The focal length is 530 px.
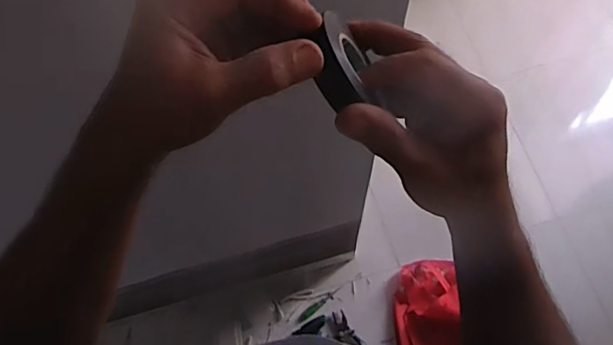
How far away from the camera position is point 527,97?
6.177 feet

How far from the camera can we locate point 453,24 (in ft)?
5.876

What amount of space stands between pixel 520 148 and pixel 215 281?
3.422ft

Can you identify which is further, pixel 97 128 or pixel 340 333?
pixel 340 333

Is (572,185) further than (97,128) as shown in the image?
Yes

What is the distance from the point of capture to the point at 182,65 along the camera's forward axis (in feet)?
0.873

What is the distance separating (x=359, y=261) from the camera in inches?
61.99

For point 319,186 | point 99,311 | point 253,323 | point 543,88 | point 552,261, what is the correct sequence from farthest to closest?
point 543,88
point 552,261
point 253,323
point 319,186
point 99,311

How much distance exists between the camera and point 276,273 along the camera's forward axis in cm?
152.7

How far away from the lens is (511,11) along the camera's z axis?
182.9 centimetres

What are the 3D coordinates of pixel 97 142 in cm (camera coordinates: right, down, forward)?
(-11.7, -1.7, 29.7)

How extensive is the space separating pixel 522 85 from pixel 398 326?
3.203 ft

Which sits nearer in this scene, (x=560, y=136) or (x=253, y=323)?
(x=253, y=323)

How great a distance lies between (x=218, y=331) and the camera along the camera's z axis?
1493 mm

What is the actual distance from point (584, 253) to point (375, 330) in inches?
29.92

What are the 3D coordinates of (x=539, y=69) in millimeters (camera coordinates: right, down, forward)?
(819, -364, 1864)

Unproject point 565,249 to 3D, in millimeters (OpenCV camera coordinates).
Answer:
(804, 239, 1643)

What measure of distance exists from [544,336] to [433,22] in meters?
1.553

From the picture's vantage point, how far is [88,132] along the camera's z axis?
294mm

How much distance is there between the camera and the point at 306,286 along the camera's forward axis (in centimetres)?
154.8

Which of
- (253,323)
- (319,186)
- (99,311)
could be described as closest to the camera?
(99,311)

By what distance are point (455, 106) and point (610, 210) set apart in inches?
64.60

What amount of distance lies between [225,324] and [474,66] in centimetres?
118.0
